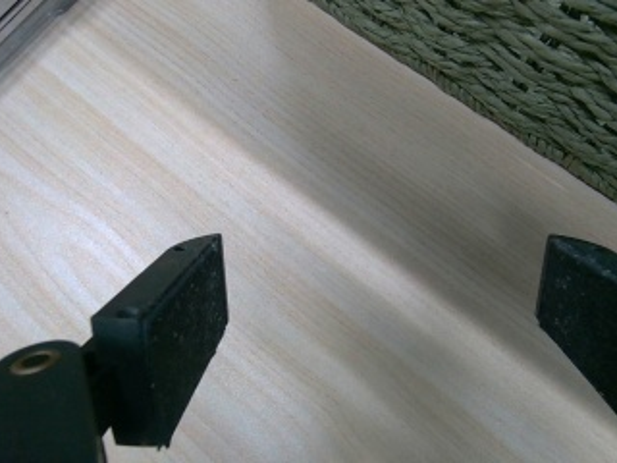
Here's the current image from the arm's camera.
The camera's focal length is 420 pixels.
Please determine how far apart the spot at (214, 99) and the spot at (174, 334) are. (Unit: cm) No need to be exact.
Straight line: 11 cm.
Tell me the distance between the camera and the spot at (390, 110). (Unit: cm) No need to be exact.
15 cm.
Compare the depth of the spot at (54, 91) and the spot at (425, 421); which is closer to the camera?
The spot at (425, 421) is the nearer one.
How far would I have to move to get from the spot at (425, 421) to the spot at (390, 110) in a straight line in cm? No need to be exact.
Around 10 cm.
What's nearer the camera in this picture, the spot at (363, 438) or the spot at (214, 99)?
The nearer one is the spot at (363, 438).
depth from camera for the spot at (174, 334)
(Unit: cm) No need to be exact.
Looks like 7 cm.
